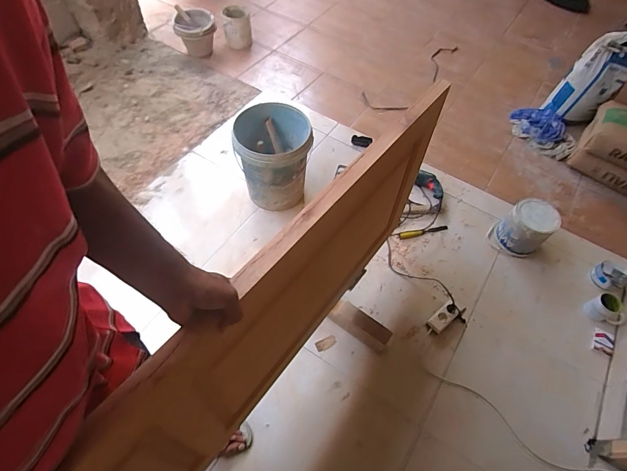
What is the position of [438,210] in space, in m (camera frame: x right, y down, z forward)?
(0.564, -0.113, 1.644)

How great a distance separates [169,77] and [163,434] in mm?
2102

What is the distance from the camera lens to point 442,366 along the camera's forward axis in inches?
51.62

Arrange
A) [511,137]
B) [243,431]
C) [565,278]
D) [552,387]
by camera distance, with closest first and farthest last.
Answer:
[243,431]
[552,387]
[565,278]
[511,137]

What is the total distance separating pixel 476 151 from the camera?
1993 millimetres

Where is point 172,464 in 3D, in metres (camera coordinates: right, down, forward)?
(-0.264, 0.426, 0.678)

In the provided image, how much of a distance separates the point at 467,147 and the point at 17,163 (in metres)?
2.109

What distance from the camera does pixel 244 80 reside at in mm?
2222

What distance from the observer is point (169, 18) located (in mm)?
2432

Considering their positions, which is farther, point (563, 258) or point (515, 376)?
point (563, 258)

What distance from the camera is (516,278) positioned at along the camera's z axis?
154.4 cm

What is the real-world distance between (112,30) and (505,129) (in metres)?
2.424

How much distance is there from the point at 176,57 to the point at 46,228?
256.3cm

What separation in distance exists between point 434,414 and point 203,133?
65.41 inches

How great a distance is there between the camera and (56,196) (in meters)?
0.234

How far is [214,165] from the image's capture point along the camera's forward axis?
1.828 meters

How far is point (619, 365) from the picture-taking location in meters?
1.343

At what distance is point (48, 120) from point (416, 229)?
1512mm

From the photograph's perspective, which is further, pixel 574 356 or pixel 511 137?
pixel 511 137

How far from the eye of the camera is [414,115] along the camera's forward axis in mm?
827

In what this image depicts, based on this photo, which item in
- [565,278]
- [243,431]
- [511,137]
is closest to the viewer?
[243,431]

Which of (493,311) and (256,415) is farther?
(493,311)

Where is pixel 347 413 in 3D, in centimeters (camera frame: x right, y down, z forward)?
(11.3, 58.2, 119.1)
